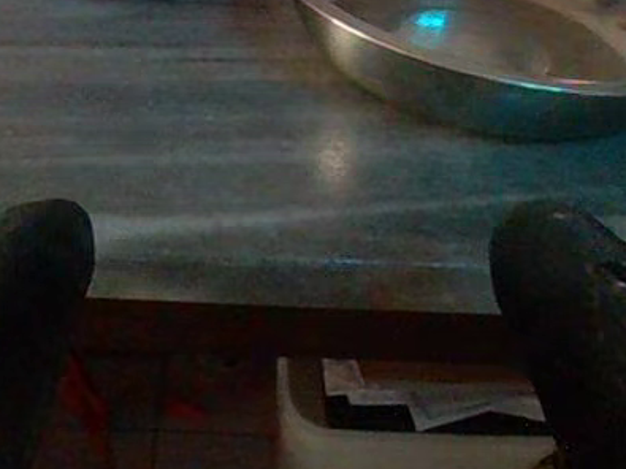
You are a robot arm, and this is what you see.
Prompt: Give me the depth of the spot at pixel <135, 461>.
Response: Looks like 820 millimeters.

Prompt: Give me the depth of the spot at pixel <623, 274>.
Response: Looks like 77 millimeters.

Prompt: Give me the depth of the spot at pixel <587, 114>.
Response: Looks like 161 millimeters.

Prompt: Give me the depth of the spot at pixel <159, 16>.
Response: Looks like 203 millimeters.

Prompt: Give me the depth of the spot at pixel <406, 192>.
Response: Looks like 160 millimeters.

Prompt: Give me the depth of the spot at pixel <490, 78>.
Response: Looks like 149 millimeters.

